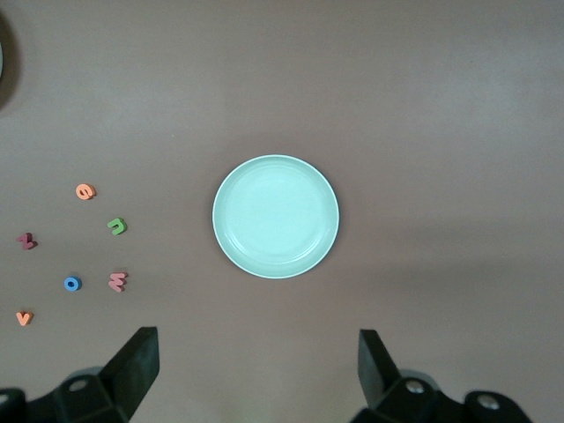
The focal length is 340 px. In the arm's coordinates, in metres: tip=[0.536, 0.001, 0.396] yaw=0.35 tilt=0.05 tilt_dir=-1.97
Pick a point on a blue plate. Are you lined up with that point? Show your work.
Blue plate: pixel (275, 204)
Going straight down, the gripper lands at: (283, 212)
Error right in the picture ~ -0.013 m
Error up in the picture ~ 0.013 m
Picture right, in the arm's axes = (cos(yaw), sin(yaw)) = (cos(0.35), sin(0.35)) = (0.939, 0.343)
Picture up, in the arm's axes = (-sin(yaw), cos(yaw)) = (-0.343, 0.939)
Move = error right * picture right + error up * picture up = -0.013 * (0.939, 0.343) + 0.013 * (-0.343, 0.939) = (-0.017, 0.008) m
Goal = tip + move = (0.536, 0.001) + (-0.017, 0.008) = (0.519, 0.009) m
Length of the move = sqrt((-0.017)**2 + 0.008**2) = 0.019 m
Lined up (within 0.02 m)? 0.019 < 0.02, so yes
